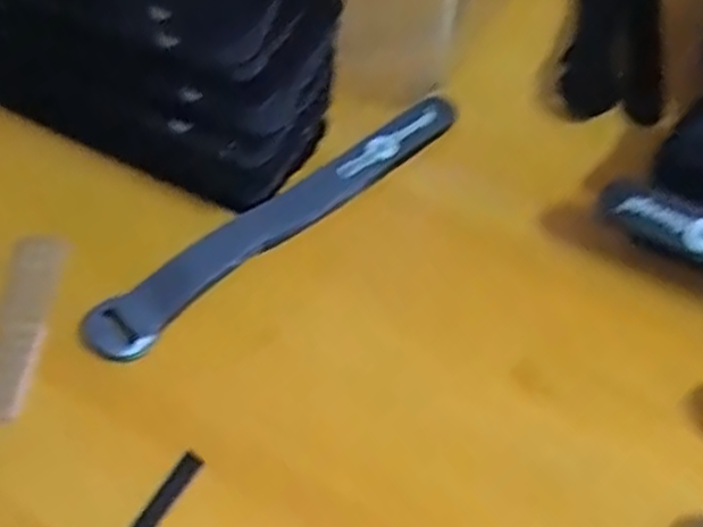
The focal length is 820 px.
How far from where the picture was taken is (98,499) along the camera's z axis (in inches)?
11.85

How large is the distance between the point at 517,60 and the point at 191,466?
258mm

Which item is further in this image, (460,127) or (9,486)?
(460,127)

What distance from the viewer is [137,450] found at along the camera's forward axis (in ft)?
1.025

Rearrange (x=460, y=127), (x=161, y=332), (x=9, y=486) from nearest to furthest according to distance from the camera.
(x=9, y=486)
(x=161, y=332)
(x=460, y=127)

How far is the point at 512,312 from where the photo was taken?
34.4cm

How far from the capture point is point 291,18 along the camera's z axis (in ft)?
1.027

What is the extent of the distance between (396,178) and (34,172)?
0.198 meters

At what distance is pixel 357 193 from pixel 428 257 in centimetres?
4.7

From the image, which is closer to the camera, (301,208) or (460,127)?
(301,208)

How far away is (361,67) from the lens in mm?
439

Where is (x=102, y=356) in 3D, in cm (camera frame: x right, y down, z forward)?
(-10.2, 3.8, 33.2)

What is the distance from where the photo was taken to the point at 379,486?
30.5 cm

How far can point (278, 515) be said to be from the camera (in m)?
0.300

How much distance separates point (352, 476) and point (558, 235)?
0.145 m

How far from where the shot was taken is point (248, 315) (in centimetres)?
34.5

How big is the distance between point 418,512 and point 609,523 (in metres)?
0.069

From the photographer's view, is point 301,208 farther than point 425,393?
Yes

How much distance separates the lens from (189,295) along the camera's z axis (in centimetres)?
34.4

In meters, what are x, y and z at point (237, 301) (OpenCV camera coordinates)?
(-0.049, 0.016, 0.350)

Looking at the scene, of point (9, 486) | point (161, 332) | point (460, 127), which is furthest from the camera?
point (460, 127)

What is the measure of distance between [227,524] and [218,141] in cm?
15.6

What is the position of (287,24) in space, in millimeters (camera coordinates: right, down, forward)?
(-24, -92, 312)
